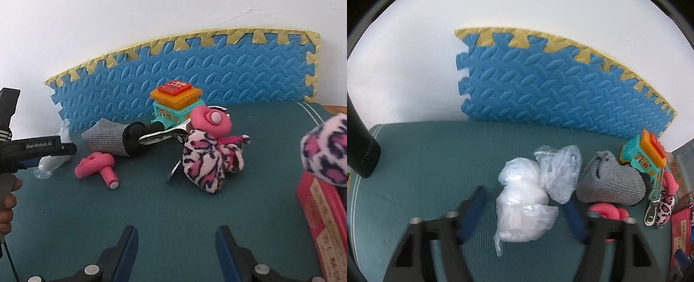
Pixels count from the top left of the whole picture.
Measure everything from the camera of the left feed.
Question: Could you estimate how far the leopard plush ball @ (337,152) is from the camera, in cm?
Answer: ~8.5 cm.

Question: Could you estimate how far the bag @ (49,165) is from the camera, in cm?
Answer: ~28.0 cm.

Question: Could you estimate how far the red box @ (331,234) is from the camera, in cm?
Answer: ~9.9 cm.

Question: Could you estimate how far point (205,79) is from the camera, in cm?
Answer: ~36.5 cm.

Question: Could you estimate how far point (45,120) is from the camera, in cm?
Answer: ~47.9 cm.

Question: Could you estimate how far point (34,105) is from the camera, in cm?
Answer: ~45.4 cm.

